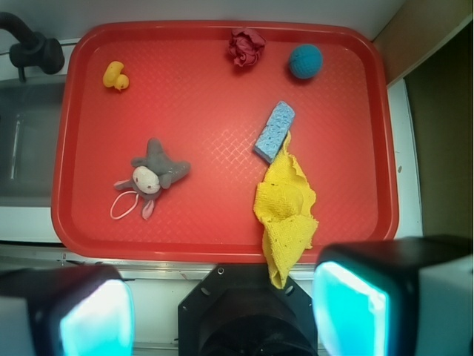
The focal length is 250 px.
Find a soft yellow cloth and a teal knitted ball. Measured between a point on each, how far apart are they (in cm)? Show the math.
Soft yellow cloth: pixel (285, 211), depth ≈ 27.8 cm
Teal knitted ball: pixel (305, 61), depth ≈ 29.0 cm
Gap in the image plane ≈ 18.2 cm
Depth gap = 29.0 − 27.8 = 1.2 cm
Distance = √(gap in the image plane² + depth gap²) = √(18.2² + 1.2²) = 18.2 cm
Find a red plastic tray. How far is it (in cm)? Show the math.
Pixel: (222, 245)
Edge pixels: (58, 142), (392, 142)
Size in pixels = 392 − 58 = 334 px
Physical size ≈ 42.2 cm
Depth = focal length × physical size / size in pixels = 250 × 42.2 / 334 = 31.6 cm
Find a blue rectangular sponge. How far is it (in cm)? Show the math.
Pixel: (275, 131)
Edge pixels: (261, 157), (287, 104)
Size in pixels = √((287 − 261)² + (157 − 104)²) = 59 px
Physical size ≈ 7.1 cm
Depth = focal length × physical size / size in pixels = 250 × 7.1 / 59 = 30.1 cm
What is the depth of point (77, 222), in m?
0.30
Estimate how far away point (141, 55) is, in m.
0.32
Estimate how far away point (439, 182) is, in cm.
29.2
